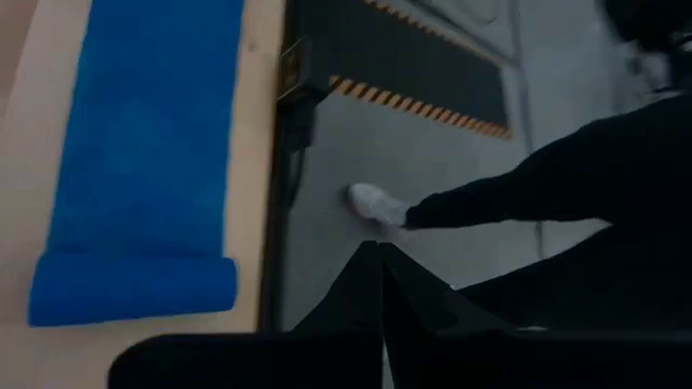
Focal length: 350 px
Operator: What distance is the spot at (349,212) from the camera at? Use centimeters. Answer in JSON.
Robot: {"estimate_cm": 123.8}
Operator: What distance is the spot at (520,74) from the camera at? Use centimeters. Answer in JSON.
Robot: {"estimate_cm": 216.0}
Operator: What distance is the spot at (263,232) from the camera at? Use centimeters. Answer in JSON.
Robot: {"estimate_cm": 27.5}
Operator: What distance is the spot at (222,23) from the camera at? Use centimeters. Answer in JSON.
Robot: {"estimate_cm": 28.6}
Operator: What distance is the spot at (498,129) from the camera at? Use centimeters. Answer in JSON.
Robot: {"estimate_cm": 189.2}
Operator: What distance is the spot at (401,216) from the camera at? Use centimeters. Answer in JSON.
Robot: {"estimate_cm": 120.3}
